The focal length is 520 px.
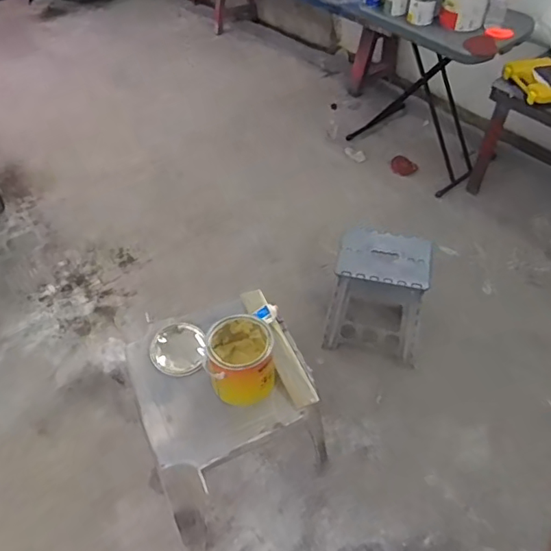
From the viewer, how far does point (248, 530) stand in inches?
59.13

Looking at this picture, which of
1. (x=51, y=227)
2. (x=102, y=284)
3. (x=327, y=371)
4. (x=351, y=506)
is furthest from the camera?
(x=51, y=227)

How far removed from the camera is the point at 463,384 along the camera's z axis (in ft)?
5.764

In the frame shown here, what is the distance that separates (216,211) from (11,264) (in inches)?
36.12

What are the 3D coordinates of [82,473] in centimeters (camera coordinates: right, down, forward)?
(-59.5, 61.2, 160.2)

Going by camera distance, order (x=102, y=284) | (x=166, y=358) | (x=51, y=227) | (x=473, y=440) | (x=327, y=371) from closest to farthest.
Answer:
(x=166, y=358)
(x=473, y=440)
(x=327, y=371)
(x=102, y=284)
(x=51, y=227)

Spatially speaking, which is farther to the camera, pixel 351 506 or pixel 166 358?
pixel 351 506

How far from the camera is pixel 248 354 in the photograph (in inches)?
53.12

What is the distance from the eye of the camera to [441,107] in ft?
8.457

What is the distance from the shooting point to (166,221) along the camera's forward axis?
2.357 m

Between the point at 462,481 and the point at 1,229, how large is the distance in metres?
2.175

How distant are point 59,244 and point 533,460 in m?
2.059

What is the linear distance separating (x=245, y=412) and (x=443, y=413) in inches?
31.57

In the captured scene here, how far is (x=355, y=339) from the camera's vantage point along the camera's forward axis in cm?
183.3

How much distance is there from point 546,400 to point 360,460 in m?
0.686

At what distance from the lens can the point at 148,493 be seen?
1573 millimetres

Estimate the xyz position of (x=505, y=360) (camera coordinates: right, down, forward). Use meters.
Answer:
(0.785, 0.291, 1.775)

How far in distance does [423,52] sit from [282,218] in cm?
99.4

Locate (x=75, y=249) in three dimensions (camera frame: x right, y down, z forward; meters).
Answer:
(-0.895, -0.115, 2.322)

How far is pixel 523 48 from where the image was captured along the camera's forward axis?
7.192 ft

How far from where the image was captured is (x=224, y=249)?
2.323m

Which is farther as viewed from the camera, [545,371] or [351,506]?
[545,371]
